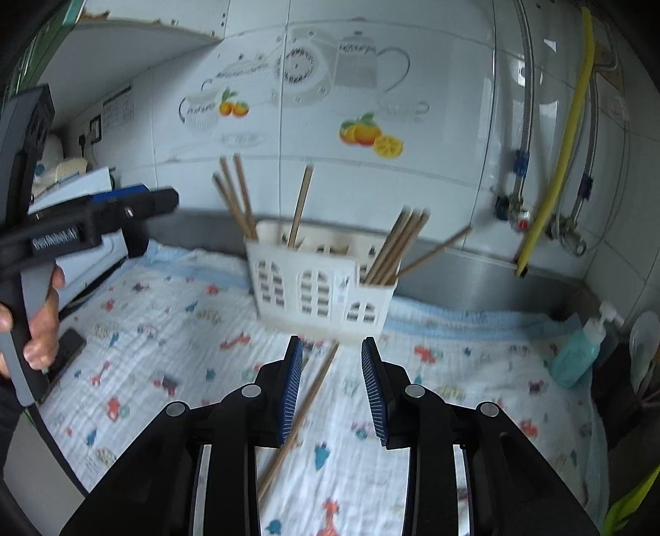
**Question:** What's the length of the vector from the cream plastic utensil holder at x=305, y=284 to the spot at x=201, y=222? Reply in plain English.
**Answer:** Somewhere around 306 millimetres.

**Question:** Please give distance of the spot at x=525, y=407 from the spot at x=385, y=130. Reply in plain English.
**Answer:** Approximately 459 millimetres.

**Question:** please estimate depth for the spot at x=385, y=130
Reply in plain English.
**Answer:** Around 325 millimetres.

**Question:** Camera distance of the spot at x=305, y=398? Reply in plain English.
**Answer:** The camera is 279 millimetres from the spot at x=305, y=398.

**Question:** what depth is the cream plastic utensil holder at x=305, y=284 at
Reply in plain English.
**Answer:** 310 millimetres from the camera.

